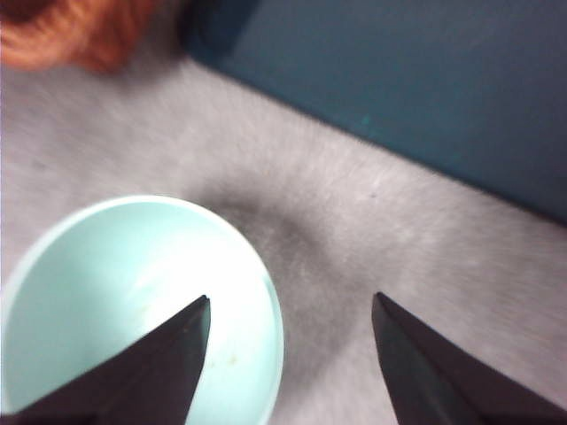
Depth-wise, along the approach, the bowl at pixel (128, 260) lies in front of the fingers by 7.4 cm.
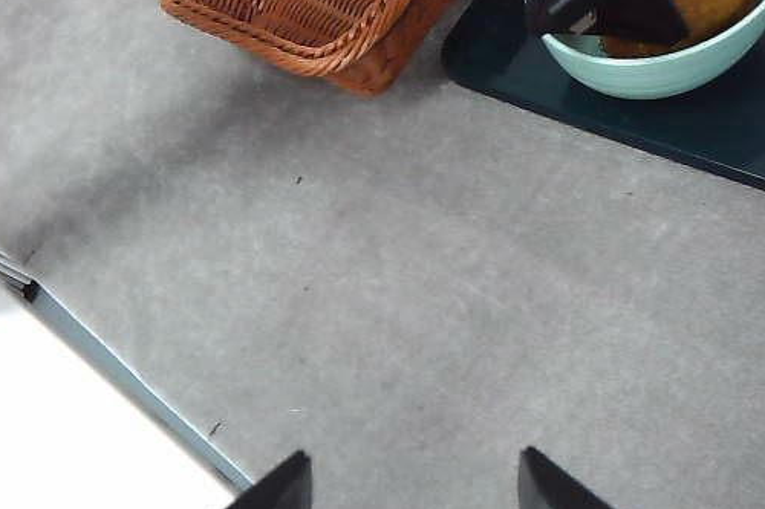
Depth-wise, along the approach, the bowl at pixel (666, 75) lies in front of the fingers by 21.7 cm.
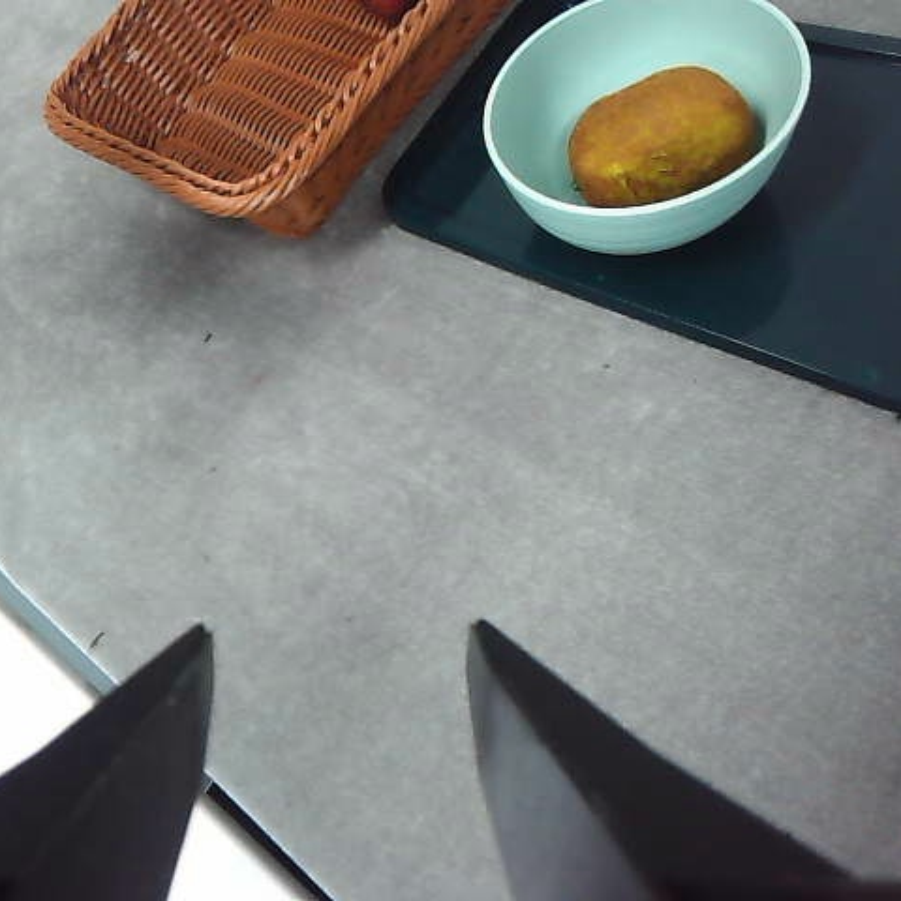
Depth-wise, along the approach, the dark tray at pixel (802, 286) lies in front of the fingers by 22.5 cm.
